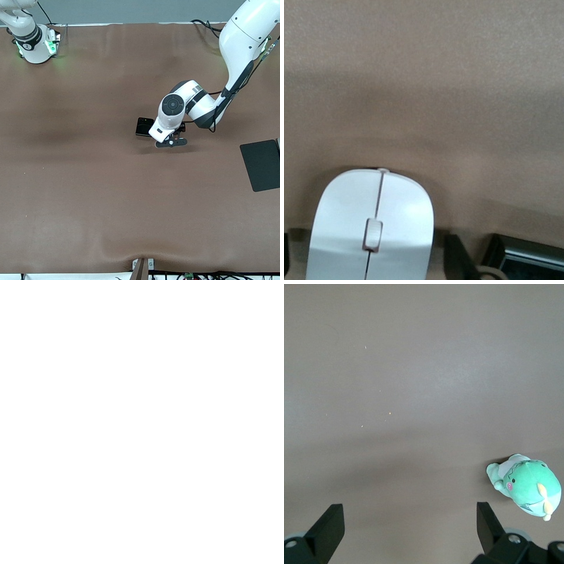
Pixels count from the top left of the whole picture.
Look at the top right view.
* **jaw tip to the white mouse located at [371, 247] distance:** 48 mm
